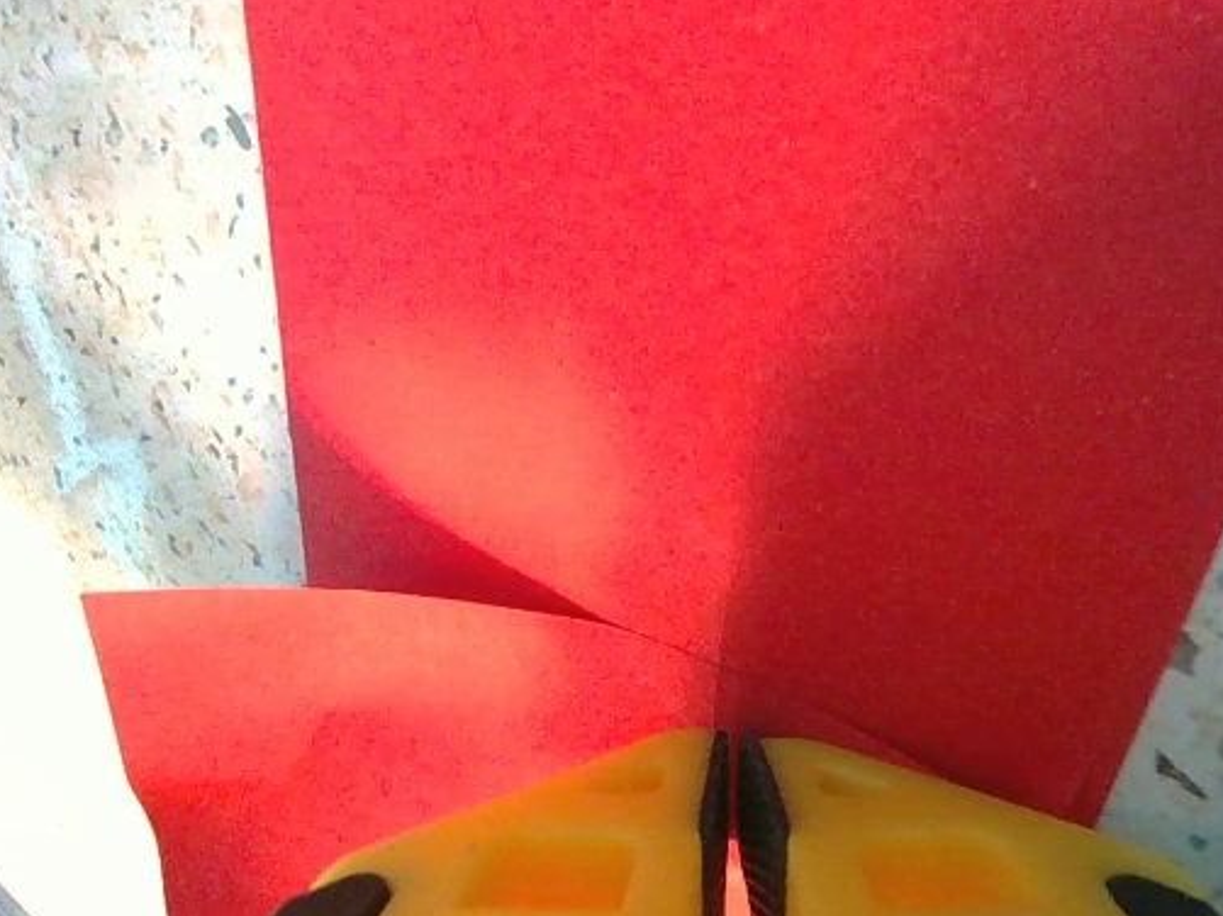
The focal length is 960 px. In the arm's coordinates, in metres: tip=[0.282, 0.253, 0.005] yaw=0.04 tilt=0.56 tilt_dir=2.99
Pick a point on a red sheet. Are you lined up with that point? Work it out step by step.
Red sheet: pixel (810, 237)
Spot straight below the gripper: (743, 778)
Error right in the picture ≈ 0.007 m
Error up in the picture ≈ 0.053 m
Picture right, in the arm's axes = (cos(yaw), sin(yaw)) = (cos(0.04), sin(0.04)) = (0.999, 0.040)
Picture up, in the arm's axes = (-sin(yaw), cos(yaw)) = (-0.040, 0.999)
Move = error right · picture right + error up · picture up = 0.007 · (0.999, 0.040) + 0.053 · (-0.040, 0.999) = (0.005, 0.053) m
New position = tip + move = (0.282, 0.253) + (0.005, 0.053) = (0.287, 0.306) m
Length of the move = √(0.005² + 0.053²) = 0.053 m
Lined up (within 0.02 m)? 0.053 ≥ 0.02, so no
